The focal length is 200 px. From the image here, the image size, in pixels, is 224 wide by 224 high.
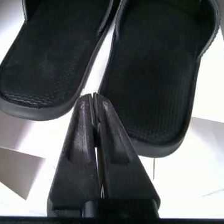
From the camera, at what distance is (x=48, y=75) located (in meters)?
0.181

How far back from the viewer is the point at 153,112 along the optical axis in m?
0.178

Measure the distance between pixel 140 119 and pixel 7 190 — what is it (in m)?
0.449

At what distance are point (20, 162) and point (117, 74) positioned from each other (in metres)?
0.491

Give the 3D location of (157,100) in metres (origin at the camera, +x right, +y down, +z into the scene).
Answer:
(0.038, -0.010, 0.184)

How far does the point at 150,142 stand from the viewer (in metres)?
0.165

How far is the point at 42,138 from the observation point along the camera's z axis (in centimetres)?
40.6

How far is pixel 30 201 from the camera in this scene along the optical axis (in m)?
0.565

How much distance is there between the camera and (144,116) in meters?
0.173

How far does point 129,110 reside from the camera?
0.171 metres

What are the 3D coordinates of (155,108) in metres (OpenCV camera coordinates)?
(0.036, -0.004, 0.181)

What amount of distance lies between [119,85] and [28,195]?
1.715 feet

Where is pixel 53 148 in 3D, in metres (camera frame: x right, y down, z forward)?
(-0.118, 0.073, 0.397)

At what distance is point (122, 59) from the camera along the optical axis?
0.644ft

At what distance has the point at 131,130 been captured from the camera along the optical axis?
0.541ft
